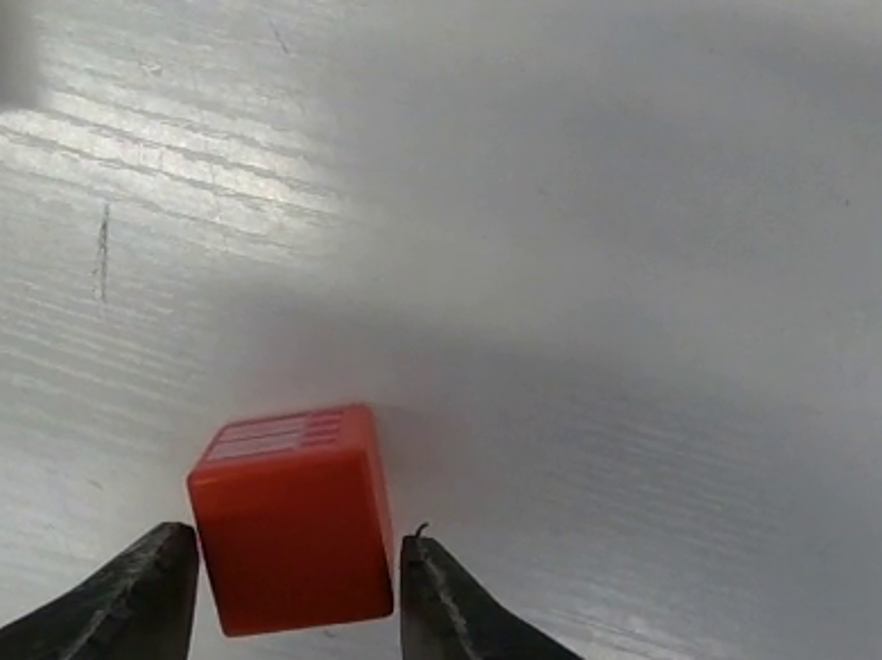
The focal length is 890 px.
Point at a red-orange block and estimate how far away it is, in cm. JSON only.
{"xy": [290, 498], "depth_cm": 13.7}
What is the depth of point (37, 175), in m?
0.158
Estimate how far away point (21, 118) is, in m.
0.155
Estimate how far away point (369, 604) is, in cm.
14.4
